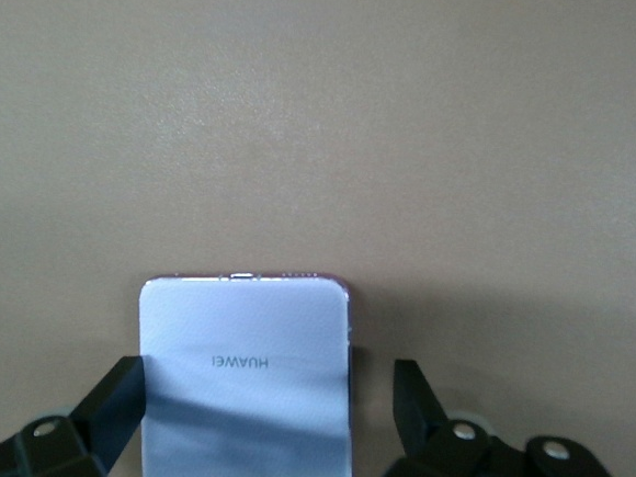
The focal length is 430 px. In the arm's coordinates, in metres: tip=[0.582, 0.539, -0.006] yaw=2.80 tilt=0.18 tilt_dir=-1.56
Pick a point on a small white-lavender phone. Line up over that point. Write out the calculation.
Small white-lavender phone: at (243, 378)
Spot straight below the gripper: (273, 370)
Gap right in the image ≈ -0.007 m
Gap up in the image ≈ 0.003 m
Image right, in the arm's axes = (cos(yaw), sin(yaw)) = (cos(2.80), sin(2.80)) = (-0.942, 0.335)
Image up, in the arm's axes = (-sin(yaw), cos(yaw)) = (-0.335, -0.942)
Move = gap right × image right + gap up × image up = -0.007 × (-0.942, 0.335) + 0.003 × (-0.335, -0.942) = (0.006, -0.005) m
Goal = tip + move = (0.582, 0.539) + (0.006, -0.005) = (0.588, 0.534) m
Distance to move = √(0.006² + (-0.005)²) = 0.008 m
Lined up before moving (within 0.02 m)? 0.008 < 0.02, so yes
